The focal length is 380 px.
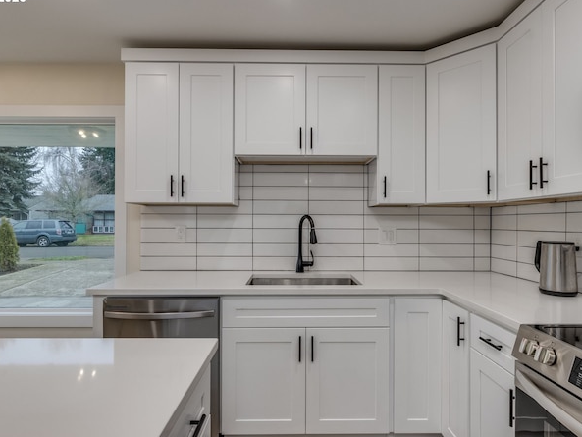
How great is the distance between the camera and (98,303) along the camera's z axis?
2.05 m

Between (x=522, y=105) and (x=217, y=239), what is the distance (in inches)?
76.8

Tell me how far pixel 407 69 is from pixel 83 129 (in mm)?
2293

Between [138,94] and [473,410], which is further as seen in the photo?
[138,94]

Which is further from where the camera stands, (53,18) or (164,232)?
(164,232)

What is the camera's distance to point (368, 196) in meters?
2.65

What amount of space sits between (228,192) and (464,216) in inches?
64.5

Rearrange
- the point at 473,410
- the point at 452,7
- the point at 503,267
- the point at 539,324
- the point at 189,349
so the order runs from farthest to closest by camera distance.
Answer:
the point at 503,267 > the point at 452,7 > the point at 473,410 > the point at 539,324 > the point at 189,349

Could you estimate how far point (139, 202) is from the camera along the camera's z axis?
239cm

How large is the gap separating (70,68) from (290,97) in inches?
64.9

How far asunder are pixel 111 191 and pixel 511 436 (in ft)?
9.04

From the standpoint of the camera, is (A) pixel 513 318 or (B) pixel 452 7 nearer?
(A) pixel 513 318

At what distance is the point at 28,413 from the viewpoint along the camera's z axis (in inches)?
27.1

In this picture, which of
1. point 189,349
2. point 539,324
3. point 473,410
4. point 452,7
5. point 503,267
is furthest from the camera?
point 503,267

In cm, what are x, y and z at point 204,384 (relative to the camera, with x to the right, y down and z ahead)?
(-24, 46, 105)

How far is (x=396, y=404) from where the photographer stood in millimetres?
2036

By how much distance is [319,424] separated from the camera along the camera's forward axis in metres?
2.03

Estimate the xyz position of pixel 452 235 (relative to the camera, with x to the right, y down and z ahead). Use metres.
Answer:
(1.14, 0.12, 2.67)

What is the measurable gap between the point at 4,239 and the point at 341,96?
8.55ft

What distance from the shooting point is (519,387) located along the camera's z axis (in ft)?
4.11

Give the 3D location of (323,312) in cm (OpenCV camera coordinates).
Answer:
(17, 51, 204)

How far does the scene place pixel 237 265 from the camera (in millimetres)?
2671

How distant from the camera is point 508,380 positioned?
141cm
